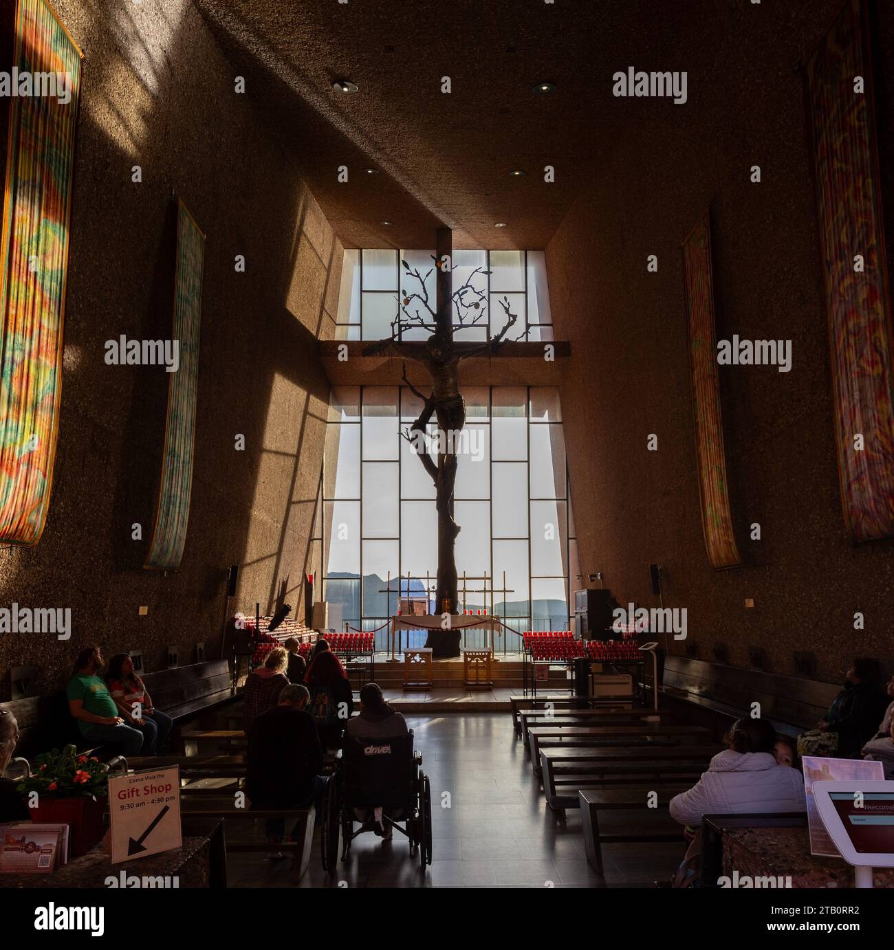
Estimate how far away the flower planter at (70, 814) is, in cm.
247.5
